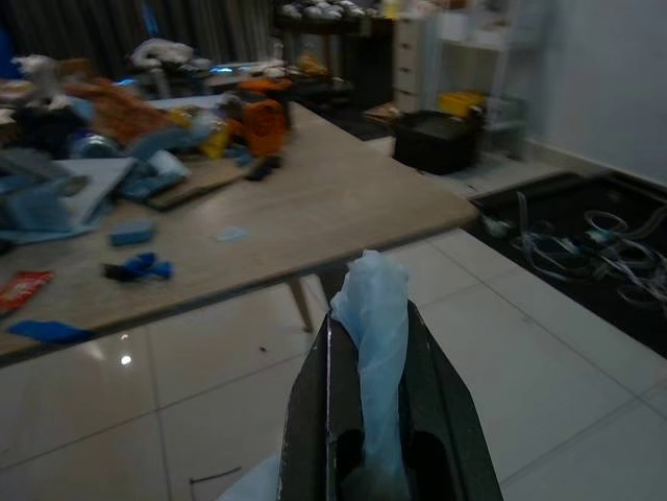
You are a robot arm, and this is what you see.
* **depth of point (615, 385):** 106.6cm.
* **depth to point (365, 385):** 7.4cm.
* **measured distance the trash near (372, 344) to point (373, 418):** 1.3cm.
